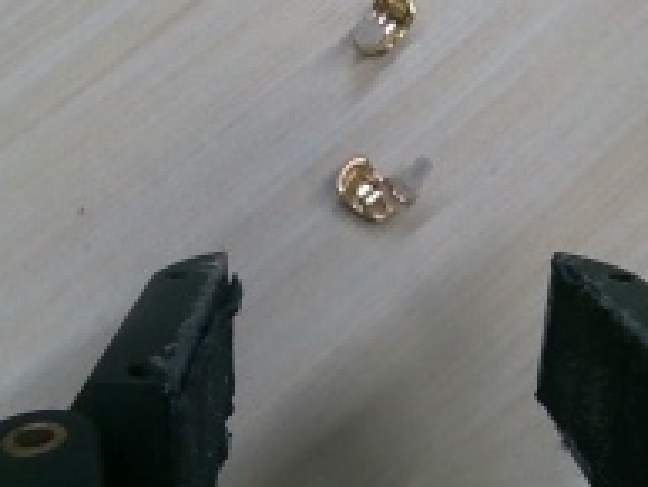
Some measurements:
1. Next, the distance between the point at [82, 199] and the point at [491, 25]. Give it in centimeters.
9.4 centimeters.
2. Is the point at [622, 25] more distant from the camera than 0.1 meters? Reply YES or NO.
YES.
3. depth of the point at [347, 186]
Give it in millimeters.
144 millimeters.
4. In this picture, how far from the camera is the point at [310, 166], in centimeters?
14.8 centimeters.
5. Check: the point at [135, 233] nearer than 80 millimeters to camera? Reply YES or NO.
NO.
